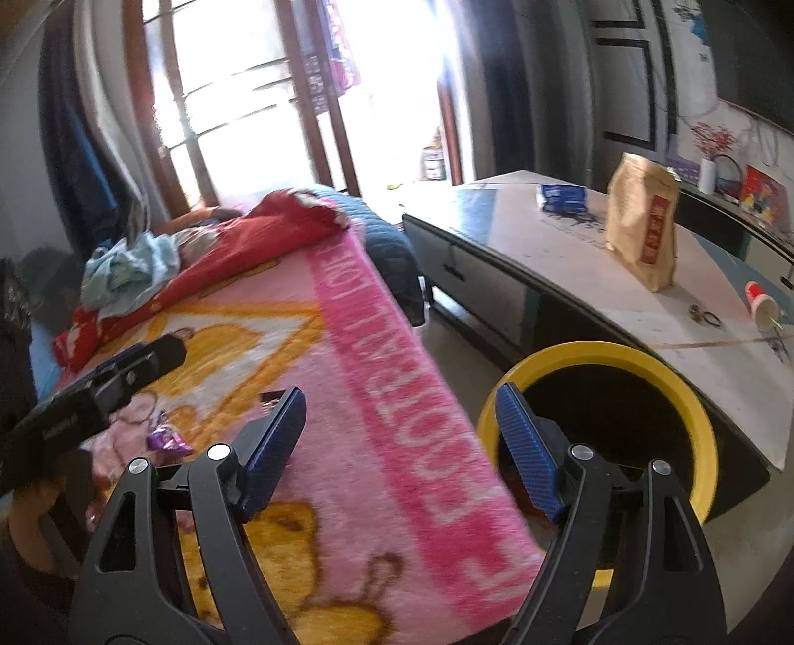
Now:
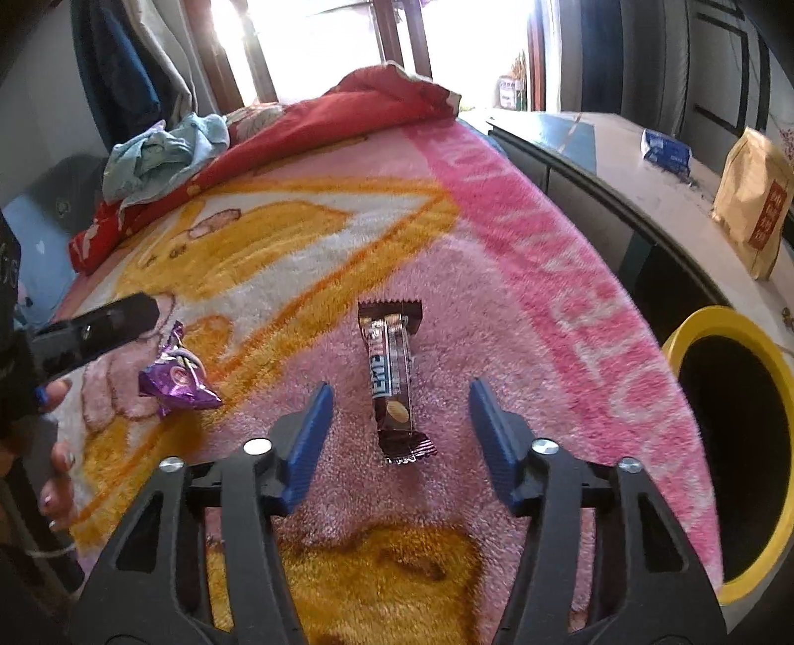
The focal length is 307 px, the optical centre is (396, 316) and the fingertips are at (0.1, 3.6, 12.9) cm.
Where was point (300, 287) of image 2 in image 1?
[232, 386]
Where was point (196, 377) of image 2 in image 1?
[178, 440]
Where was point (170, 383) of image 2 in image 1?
[163, 442]
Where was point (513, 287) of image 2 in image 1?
[346, 374]
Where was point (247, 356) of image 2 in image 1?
[205, 428]
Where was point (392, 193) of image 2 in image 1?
[287, 315]
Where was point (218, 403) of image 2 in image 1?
[191, 452]
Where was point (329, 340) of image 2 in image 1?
[248, 415]
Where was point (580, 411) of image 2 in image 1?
[374, 441]
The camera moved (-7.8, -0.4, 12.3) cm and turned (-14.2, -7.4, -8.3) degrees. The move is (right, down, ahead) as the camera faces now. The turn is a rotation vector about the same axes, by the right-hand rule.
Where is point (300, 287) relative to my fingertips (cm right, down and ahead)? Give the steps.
Match in image 1: (232, 386)
Lens distortion: too large to triangulate
Depth by eye ≈ 19.0 cm
Right of the camera ≈ -6.2 cm
Down from the camera ≈ -1.9 cm
Offset = (right, down, depth) - fingertips = (-6.2, -1.9, 19.0) - (0.1, 3.6, 12.9) = (-6.3, -5.5, 6.1) cm
Between the fingers? no
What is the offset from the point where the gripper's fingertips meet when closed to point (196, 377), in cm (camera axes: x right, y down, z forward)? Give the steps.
Match in image 1: (178, 440)
Lens distortion: too large to triangulate
Depth by eye ≈ 13.5 cm
Right of the camera ≈ -10.6 cm
Down from the camera ≈ 3.2 cm
Offset = (right, down, depth) - fingertips = (-10.6, 3.2, 13.5) - (0.1, 3.6, 12.9) = (-10.7, -0.4, 0.6) cm
Between the fingers? no
